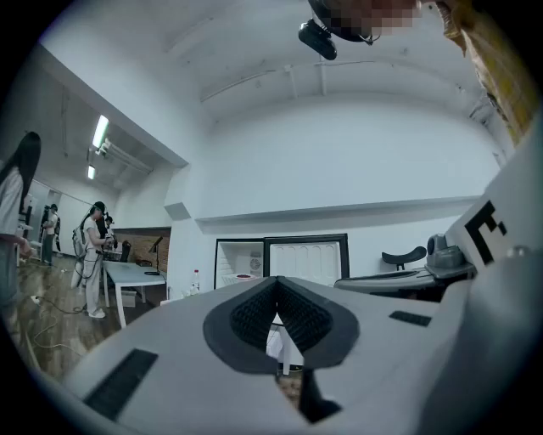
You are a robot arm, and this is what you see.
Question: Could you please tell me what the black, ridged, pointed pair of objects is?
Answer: It is the pair of jaws of a gripper.

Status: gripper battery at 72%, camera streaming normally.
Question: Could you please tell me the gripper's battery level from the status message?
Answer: The gripper's battery level is 72%.

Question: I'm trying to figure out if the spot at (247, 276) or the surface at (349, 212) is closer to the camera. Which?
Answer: the spot at (247, 276)

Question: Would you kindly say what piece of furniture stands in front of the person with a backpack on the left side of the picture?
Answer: A white table

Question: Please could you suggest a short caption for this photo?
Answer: Wide-angle gripper view of a bright workroom

